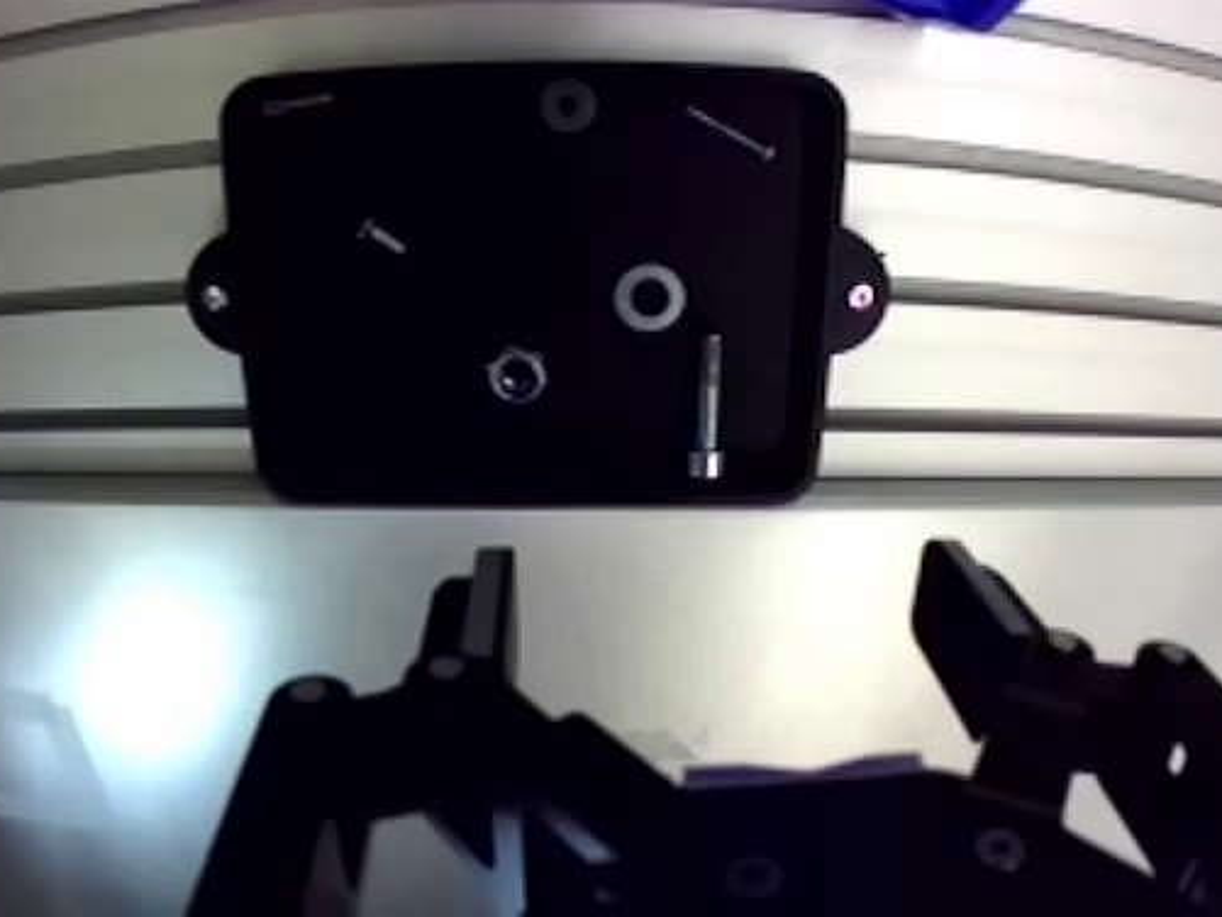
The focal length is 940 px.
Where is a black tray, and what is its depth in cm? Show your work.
Pixel: (335, 367)
Endpoints: (537, 62), (537, 506)
Span in the image = 506 − 62 = 444 px
Physical span ≈ 15.2 cm
Distance = focal length × physical span ÷ span in the image = 940 × 15.2 ÷ 444 = 32.2 cm
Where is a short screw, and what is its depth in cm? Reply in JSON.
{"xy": [384, 235], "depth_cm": 29.7}
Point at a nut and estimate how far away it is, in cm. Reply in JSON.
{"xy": [513, 374], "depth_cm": 31.7}
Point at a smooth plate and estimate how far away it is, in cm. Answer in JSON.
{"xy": [137, 662], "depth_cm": 37.9}
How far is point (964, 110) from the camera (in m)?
0.283
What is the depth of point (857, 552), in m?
0.348
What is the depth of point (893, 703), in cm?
37.9
